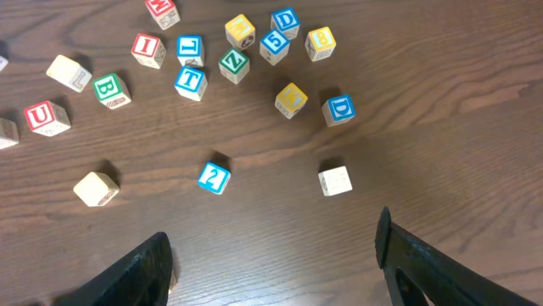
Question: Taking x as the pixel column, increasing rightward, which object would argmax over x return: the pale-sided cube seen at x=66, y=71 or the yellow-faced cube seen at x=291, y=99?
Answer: the yellow-faced cube

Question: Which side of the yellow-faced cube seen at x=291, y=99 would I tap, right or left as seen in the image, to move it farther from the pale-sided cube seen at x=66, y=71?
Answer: left

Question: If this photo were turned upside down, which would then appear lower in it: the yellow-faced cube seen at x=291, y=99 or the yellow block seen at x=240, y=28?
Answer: the yellow block

